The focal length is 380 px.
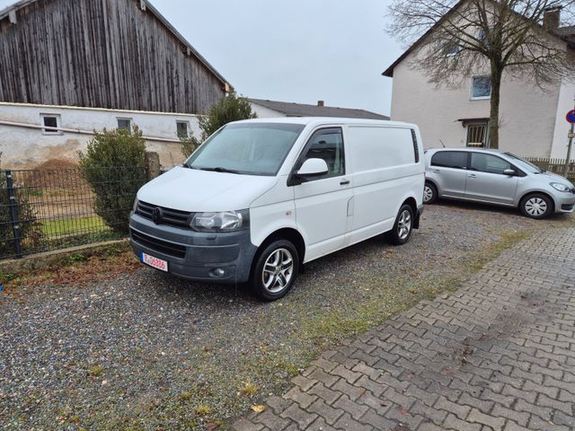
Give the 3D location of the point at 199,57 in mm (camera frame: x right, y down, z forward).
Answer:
(-4245, -7563, 18188)

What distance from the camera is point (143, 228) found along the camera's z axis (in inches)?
168

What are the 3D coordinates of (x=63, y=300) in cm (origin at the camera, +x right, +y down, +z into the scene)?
(-256, 97, 433)

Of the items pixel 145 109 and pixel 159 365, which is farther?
pixel 145 109

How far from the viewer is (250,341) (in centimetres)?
355

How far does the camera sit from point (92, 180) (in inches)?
231

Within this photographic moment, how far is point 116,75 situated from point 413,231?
14.0 m

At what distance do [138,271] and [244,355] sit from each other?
250 cm

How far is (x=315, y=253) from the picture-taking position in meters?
4.84

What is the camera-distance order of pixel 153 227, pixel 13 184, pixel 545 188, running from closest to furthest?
pixel 153 227 < pixel 13 184 < pixel 545 188

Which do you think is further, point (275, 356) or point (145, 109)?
point (145, 109)

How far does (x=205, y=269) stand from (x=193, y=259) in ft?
0.53

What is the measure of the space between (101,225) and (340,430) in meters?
4.95

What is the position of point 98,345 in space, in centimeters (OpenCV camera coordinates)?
(-172, 118, 345)

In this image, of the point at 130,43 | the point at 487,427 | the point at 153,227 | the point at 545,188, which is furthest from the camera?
the point at 130,43

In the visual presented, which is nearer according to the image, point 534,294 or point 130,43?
point 534,294

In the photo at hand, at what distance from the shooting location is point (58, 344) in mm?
3455

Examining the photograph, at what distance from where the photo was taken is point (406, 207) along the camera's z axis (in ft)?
22.4

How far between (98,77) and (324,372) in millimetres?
16240

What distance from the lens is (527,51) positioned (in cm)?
1780

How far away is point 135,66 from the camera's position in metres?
16.4

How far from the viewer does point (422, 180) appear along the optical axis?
707 cm

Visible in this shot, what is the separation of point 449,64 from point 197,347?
18.6 metres
